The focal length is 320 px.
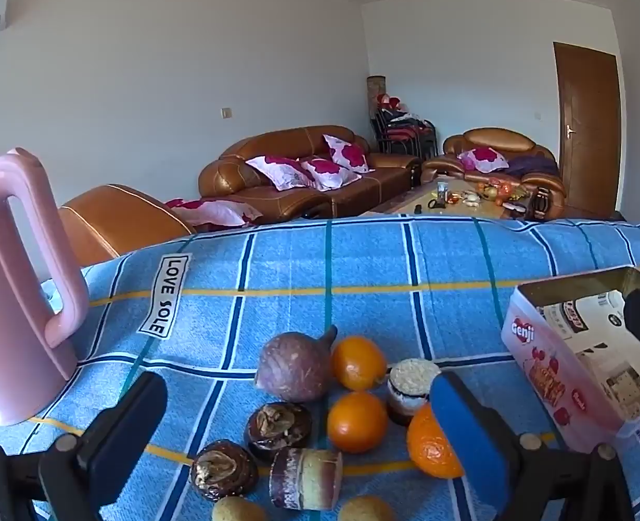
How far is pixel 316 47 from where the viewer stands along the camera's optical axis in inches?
120.40

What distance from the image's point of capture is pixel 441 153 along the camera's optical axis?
12.487 ft

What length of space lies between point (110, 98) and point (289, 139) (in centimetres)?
156.2

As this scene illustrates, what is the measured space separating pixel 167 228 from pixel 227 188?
1351 mm

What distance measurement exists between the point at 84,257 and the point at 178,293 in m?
0.99

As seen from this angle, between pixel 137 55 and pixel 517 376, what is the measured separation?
258.1 cm

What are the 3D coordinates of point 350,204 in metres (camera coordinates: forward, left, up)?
(2.258, -0.220, 0.401)

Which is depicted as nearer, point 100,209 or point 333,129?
point 100,209

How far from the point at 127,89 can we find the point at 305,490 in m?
2.43

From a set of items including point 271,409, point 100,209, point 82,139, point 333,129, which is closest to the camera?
point 271,409

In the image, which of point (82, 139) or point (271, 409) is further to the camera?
point (82, 139)

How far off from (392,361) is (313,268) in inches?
4.38

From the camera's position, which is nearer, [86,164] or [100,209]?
[100,209]

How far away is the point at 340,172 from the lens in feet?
8.12

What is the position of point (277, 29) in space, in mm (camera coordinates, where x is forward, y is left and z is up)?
(2587, 374, 2353)

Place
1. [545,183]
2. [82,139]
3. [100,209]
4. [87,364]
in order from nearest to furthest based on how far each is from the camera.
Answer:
[87,364], [100,209], [82,139], [545,183]

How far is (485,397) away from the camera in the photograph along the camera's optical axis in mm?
180

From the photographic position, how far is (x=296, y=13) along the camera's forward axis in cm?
271.3

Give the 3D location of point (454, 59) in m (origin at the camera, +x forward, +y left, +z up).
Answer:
(3.233, -1.762, 2.600)

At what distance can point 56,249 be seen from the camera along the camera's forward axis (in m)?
0.18

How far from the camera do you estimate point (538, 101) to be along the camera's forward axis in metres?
2.85

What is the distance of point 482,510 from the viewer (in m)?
0.11

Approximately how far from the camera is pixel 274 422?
0.16 meters
